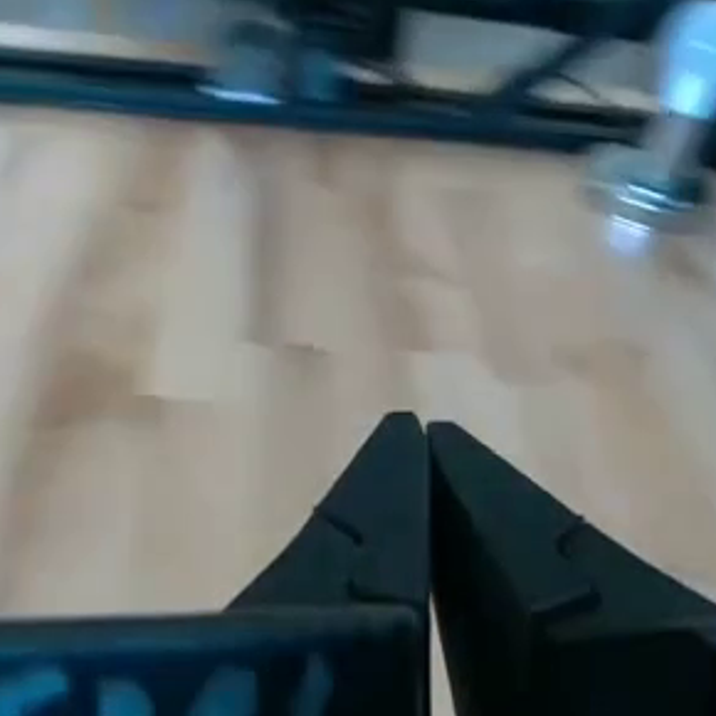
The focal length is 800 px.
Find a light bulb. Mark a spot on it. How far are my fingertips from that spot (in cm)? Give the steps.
Where the fingertips would meet: at (434, 453), depth ≈ 11.0 cm
Light bulb: at (712, 33), depth ≈ 52.9 cm
Ahead = object depth - fingertip depth = 52.9 - 11.0 = 41.9 cm
Right of the fingertips ≈ 22.4 cm
Down from the fingertips ≈ -20.6 cm
Total distance = √(ahead² + right² + down²) = √(41.9² + 22.4² + (-20.6)²) = 51.8 cm
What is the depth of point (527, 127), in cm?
66.4
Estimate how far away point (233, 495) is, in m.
0.335
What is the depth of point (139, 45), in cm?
69.6
